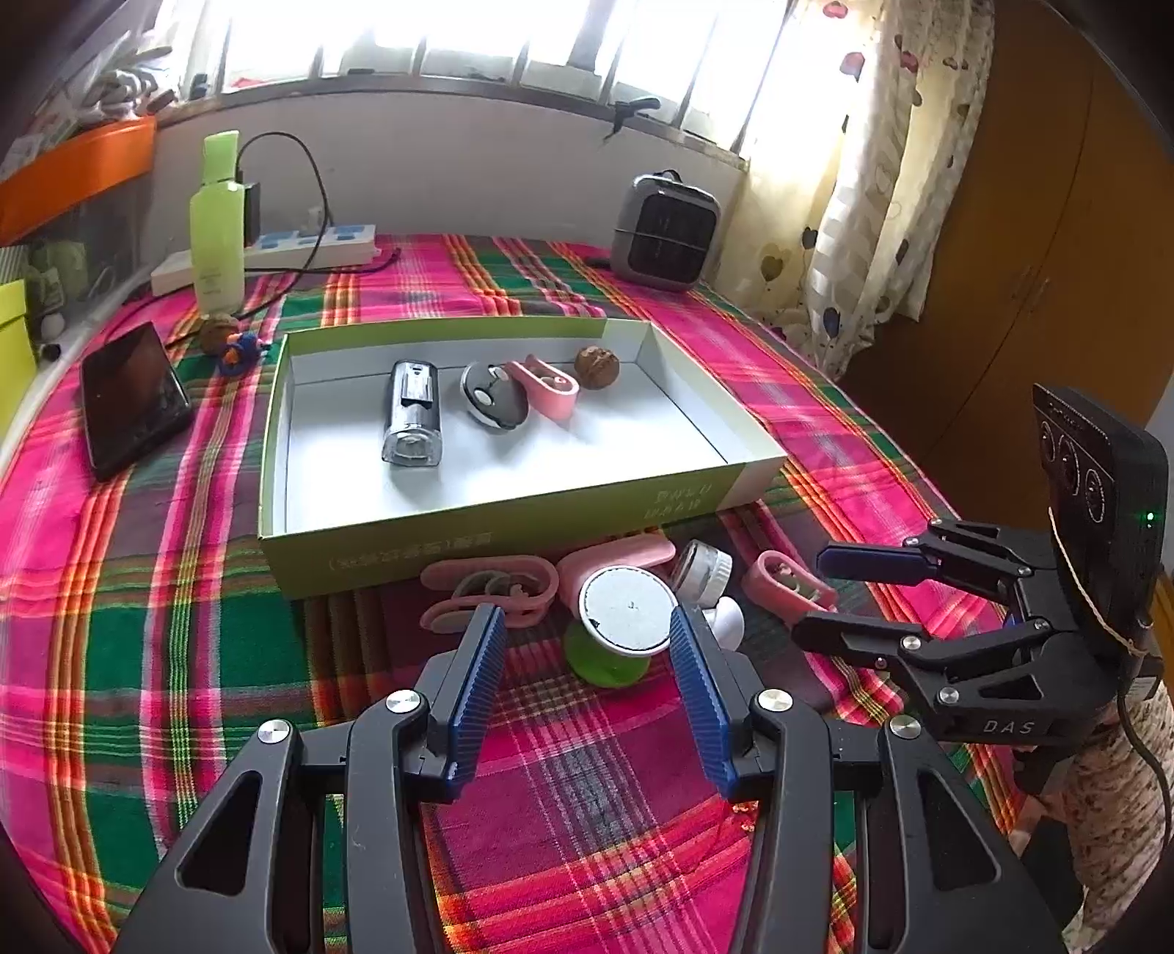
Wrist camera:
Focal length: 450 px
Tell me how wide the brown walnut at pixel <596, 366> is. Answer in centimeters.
Just about 3 centimeters.
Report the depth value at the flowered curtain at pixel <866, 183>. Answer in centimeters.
That's 44 centimeters.
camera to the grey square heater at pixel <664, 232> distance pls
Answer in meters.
Depth: 0.44 meters.
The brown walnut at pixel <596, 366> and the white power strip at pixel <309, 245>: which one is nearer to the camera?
The brown walnut is closer.
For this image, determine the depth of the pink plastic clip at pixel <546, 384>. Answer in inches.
Estimated at 9 inches.
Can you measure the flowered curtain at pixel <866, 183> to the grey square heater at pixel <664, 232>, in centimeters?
My estimate is 36 centimeters.
